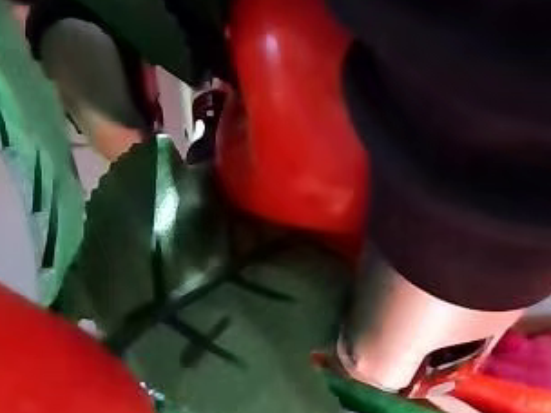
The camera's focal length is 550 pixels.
The distance separating the surface at (232, 345) and the surface at (48, 241) is roughly 4 centimetres.
From the viewpoint of this photo, the surface at (343, 28) is 7 centimetres away.
Measured point to point, the surface at (392, 263) and the surface at (274, 8) are 4 centimetres apart.
Relative to the camera, the surface at (274, 8) sits at a depth of 7 centimetres.
The distance between the camera and the surface at (48, 241) comes out to 9 centimetres.
From where the picture was taken, the surface at (392, 263) is about 8 centimetres away.
